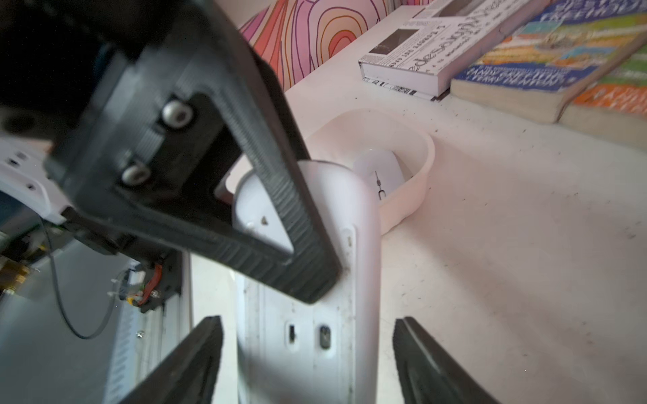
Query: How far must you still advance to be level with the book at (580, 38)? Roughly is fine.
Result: 258 mm
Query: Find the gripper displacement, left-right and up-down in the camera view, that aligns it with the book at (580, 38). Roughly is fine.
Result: 313 mm right / 128 mm up
